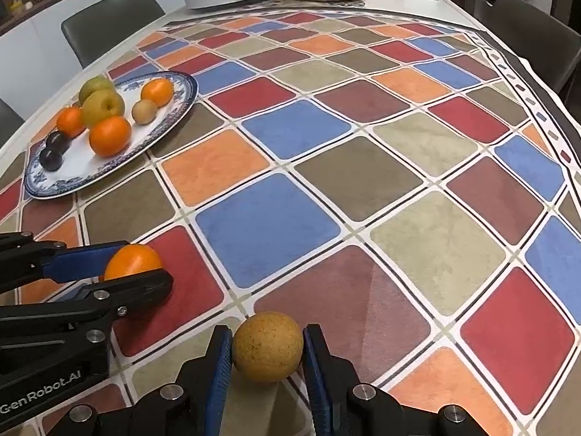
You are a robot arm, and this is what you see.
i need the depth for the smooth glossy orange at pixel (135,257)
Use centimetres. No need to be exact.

15 centimetres

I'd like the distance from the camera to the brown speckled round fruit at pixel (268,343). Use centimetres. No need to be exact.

10 centimetres

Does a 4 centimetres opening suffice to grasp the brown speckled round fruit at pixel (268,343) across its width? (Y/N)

Y

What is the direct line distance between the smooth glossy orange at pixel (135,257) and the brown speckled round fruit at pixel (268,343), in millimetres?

93 millimetres

